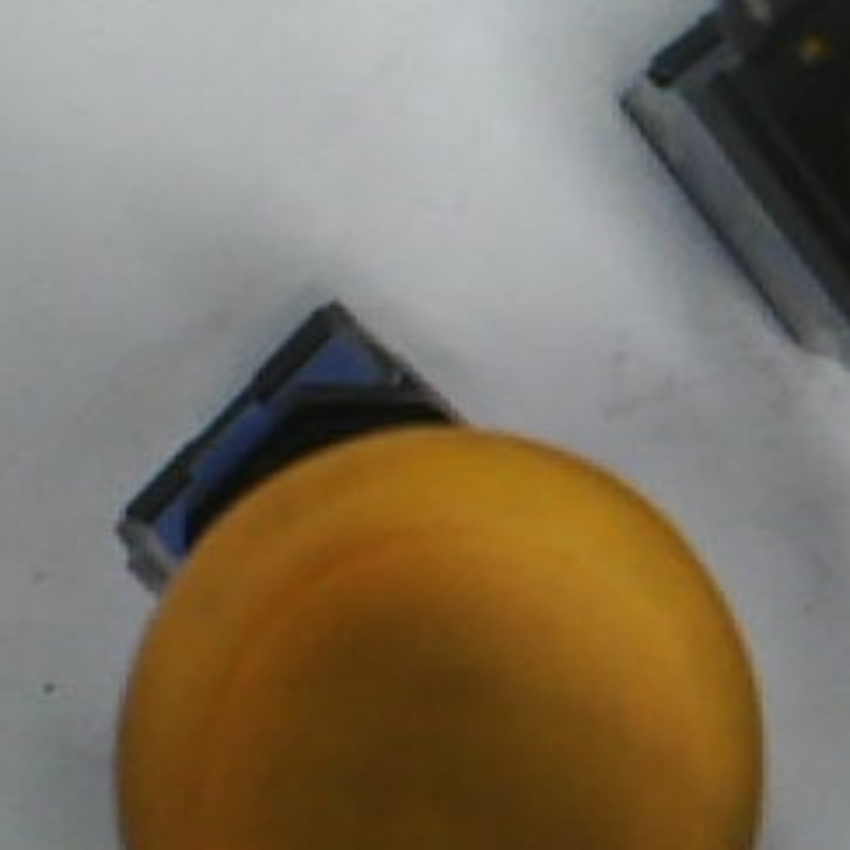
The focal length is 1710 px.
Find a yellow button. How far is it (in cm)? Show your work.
Location: (442, 708)
Edge pixels: (120, 760), (760, 760)
Apparent span = 760 − 120 = 640 px
Real span ≈ 3.8 cm
Distance from the camera = focal length × real span / apparent span = 1710 × 3.8 / 640 = 10.2 cm
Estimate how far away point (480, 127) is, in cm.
17.6
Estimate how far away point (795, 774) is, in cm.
17.8
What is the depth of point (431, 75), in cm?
17.5
